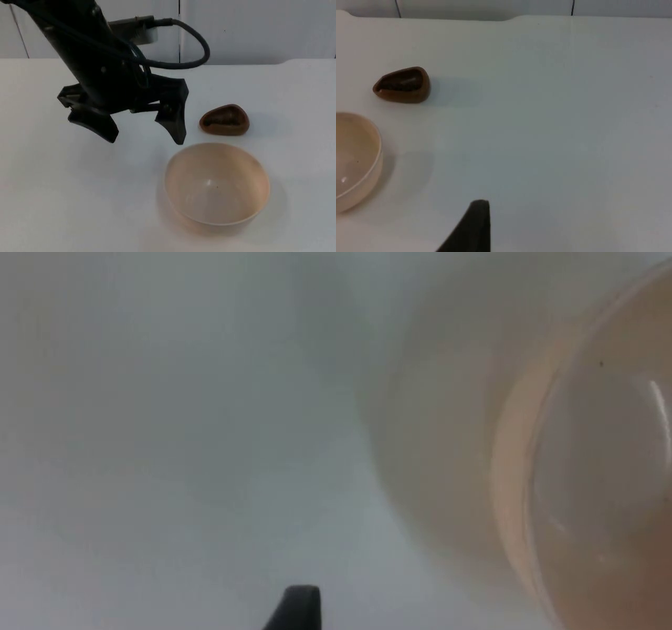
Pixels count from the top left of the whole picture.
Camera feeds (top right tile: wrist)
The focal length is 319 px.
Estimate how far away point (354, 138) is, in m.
0.462
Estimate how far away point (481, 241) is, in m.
0.089
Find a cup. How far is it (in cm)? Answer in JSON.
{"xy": [402, 85], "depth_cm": 55.1}
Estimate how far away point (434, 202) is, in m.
0.425
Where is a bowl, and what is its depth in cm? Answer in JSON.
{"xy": [354, 159], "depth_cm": 47.0}
